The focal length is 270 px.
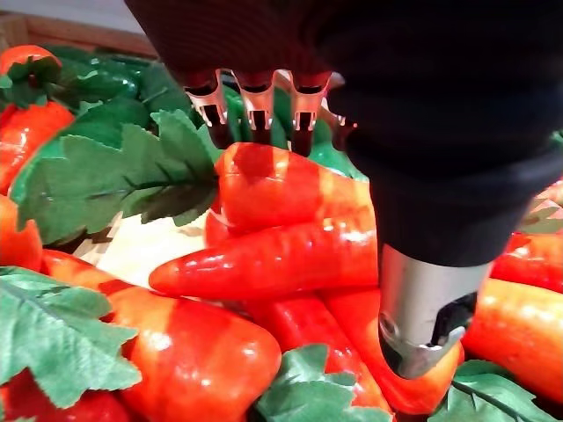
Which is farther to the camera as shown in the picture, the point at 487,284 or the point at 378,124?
the point at 487,284

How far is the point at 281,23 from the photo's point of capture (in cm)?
6.4

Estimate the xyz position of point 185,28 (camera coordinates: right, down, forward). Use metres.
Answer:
(-0.030, -0.054, 0.074)

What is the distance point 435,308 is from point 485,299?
69mm

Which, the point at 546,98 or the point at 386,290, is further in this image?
the point at 386,290

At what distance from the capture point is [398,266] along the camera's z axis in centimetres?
6.1

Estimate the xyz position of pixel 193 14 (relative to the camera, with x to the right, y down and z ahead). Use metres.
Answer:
(-0.026, -0.054, 0.070)

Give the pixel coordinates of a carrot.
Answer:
(281,188)

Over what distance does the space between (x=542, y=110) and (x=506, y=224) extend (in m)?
0.02

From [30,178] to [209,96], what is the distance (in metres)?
0.07

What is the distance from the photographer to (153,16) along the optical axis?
72mm

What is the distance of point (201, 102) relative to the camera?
120 millimetres

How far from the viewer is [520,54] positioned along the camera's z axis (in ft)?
0.12

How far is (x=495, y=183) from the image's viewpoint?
4.6 cm

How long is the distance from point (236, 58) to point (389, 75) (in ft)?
0.18

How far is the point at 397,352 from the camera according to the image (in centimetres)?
7.2

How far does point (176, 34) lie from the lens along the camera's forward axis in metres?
0.08
